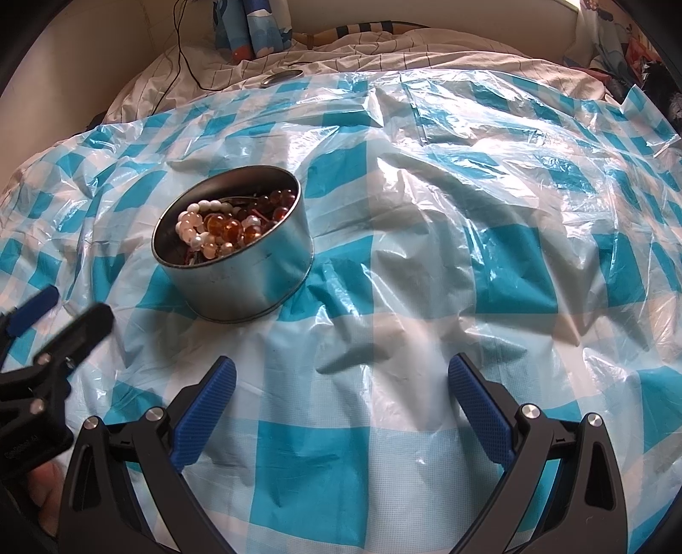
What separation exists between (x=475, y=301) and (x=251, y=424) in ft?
0.408

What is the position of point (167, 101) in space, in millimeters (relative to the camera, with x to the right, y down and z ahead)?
(-469, -496, 450)

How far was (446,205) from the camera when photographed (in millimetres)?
148

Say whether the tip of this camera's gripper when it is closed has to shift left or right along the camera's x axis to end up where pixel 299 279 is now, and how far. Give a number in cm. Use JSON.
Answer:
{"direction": "left", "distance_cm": 2.6}

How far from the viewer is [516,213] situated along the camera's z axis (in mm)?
133

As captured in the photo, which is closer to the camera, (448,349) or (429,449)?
(429,449)

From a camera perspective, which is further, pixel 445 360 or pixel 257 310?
pixel 257 310

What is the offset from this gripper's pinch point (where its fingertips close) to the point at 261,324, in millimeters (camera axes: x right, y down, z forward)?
(-44, -16, 7)

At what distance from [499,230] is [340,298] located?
0.337 feet

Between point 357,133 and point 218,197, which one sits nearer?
point 218,197

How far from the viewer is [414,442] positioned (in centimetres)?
9.1

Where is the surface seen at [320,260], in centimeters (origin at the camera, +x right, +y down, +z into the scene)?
(-1.3, -1.6, 15.7)

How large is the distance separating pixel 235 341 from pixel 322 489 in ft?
0.285

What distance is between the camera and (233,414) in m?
0.110

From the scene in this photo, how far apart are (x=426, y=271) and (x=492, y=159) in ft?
0.468

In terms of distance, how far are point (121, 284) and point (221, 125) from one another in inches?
12.81

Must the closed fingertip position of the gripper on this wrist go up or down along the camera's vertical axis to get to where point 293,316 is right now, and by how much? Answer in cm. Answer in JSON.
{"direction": "up", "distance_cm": 2.0}

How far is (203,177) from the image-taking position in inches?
9.05

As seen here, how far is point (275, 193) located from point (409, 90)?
0.883 feet

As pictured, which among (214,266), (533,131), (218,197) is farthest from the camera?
(533,131)

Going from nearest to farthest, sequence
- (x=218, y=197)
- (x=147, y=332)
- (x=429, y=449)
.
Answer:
(x=429, y=449) → (x=147, y=332) → (x=218, y=197)

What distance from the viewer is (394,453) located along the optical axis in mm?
89

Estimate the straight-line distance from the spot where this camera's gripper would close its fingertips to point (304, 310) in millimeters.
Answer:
33

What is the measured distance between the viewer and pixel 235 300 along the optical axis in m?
0.130

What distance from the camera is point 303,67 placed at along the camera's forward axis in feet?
1.539

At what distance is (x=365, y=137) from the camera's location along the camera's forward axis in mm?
216

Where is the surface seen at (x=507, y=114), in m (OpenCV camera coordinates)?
(0.235, -0.244, 0.258)
